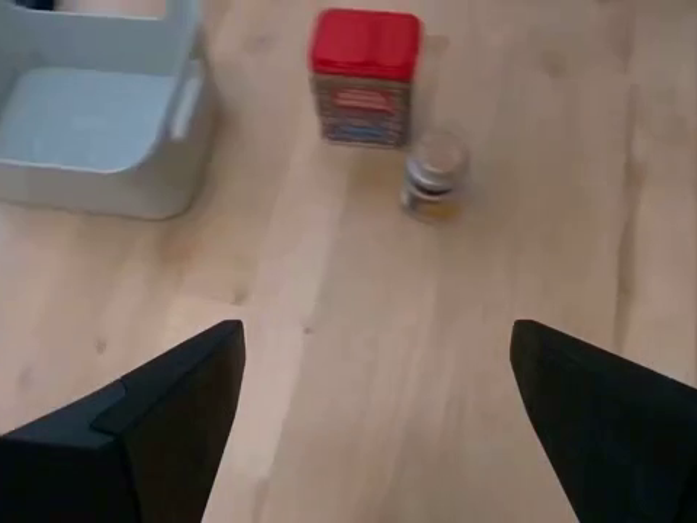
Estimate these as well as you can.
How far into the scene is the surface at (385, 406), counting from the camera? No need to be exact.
Approximately 29 cm.

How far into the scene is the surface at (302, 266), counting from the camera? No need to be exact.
Approximately 32 cm.

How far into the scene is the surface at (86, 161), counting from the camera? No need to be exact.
Approximately 35 cm.

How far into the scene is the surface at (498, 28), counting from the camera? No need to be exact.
Approximately 38 cm.

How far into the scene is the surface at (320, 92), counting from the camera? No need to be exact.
Approximately 30 cm.

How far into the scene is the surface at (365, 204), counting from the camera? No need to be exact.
Approximately 33 cm.

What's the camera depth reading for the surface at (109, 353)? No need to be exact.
Approximately 30 cm.

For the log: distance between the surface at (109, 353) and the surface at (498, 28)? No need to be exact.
Approximately 38 cm.

